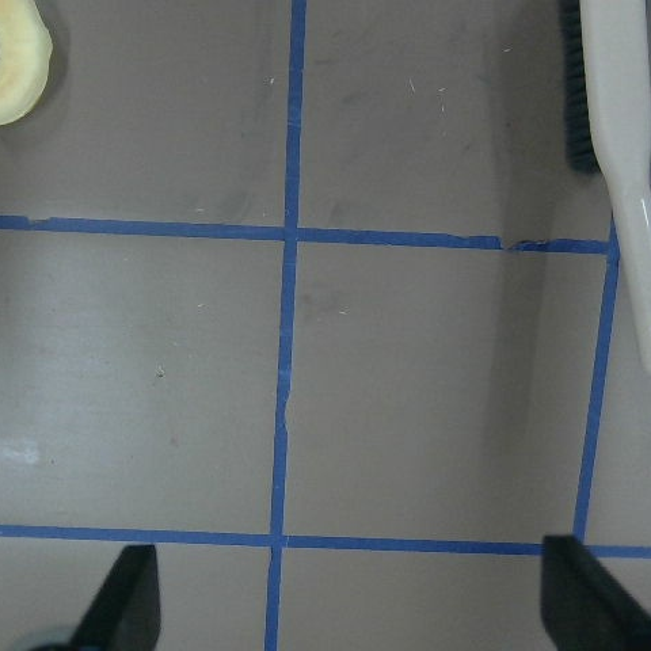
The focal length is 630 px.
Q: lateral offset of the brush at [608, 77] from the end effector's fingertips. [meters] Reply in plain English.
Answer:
Compared with the fingertips, the brush at [608, 77] sits off to the side by 0.177 m to the right.
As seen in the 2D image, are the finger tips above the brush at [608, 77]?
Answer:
No.
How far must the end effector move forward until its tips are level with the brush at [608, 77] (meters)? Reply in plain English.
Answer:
Along the gripper's pointing direction, the brush at [608, 77] lies ahead of the fingertips by 0.250 m.
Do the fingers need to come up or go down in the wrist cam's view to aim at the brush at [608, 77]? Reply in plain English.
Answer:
Going by the hand-eye camera, the hand must shift toward the brush at [608, 77] up.
